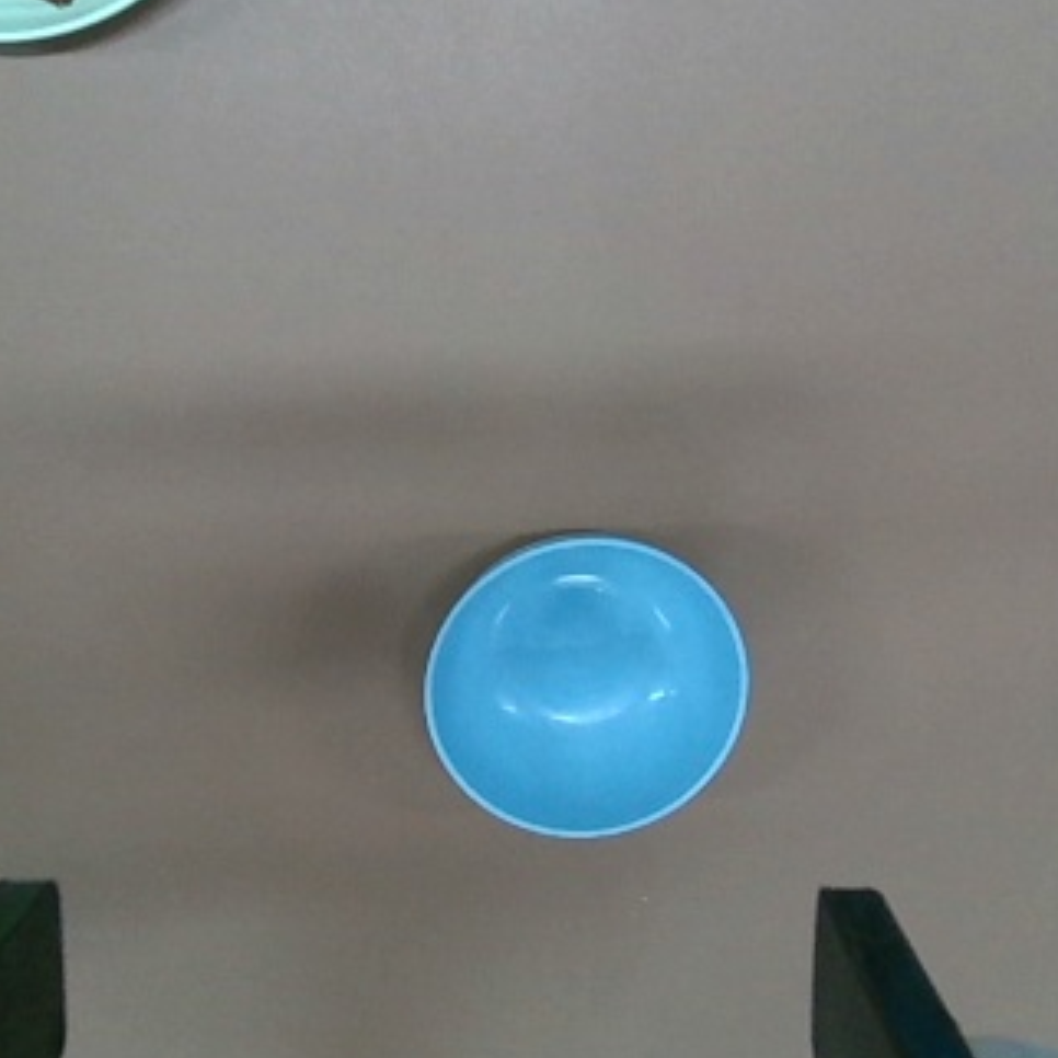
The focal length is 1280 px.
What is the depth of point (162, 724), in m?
0.57
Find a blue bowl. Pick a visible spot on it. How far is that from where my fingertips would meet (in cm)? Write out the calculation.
Where the fingertips would meet: at (446, 913), depth: about 16.4 cm
Blue bowl: at (593, 662), depth: about 57.0 cm
Ahead = object depth - fingertip depth = 57.0 - 16.4 = 40.6 cm
Right of the fingertips: about 4.0 cm
Down from the fingertips: about 4.1 cm
Straight-line distance = sqrt(ahead^2 + right^2 + down^2) = sqrt(40.6^2 + 4.0^2 + 4.1^2) = 41.0 cm
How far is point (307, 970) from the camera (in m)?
0.61
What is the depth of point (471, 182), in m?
0.53
